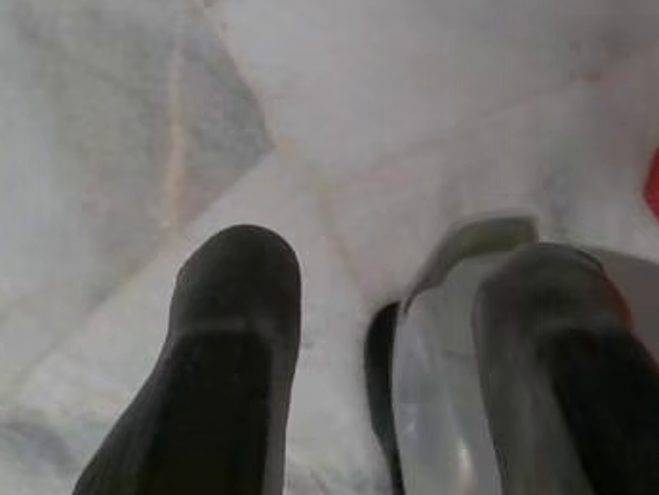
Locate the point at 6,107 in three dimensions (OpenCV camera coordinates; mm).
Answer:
(-265, -115, 635)

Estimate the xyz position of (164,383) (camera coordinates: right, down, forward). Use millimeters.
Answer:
(-15, 12, 68)

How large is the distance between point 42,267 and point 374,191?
0.890ft

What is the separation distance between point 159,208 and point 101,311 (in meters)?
0.09

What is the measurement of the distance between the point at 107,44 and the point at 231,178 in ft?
0.50

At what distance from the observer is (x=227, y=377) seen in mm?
68

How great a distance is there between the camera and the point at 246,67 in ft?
2.06

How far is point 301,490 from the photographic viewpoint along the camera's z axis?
1.947 ft

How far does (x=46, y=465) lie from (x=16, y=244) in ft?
0.58

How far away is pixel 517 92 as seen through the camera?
0.62 m

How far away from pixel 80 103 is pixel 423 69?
28.0cm

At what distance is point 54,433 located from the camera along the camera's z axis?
1.987 feet

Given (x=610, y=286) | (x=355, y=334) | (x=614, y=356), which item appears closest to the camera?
(x=614, y=356)

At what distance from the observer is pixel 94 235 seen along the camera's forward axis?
61.9cm

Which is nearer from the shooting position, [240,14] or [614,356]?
[614,356]

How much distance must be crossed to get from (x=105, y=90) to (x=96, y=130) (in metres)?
0.03

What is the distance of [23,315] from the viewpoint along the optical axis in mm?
616

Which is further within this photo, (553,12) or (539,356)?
(553,12)

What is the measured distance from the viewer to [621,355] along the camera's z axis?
73 mm

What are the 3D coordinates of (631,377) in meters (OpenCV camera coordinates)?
(0.027, 0.012, 0.070)

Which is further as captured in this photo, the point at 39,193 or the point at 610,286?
the point at 39,193

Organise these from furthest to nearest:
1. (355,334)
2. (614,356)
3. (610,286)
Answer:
(355,334) > (610,286) > (614,356)

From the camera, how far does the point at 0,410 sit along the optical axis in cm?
60.9
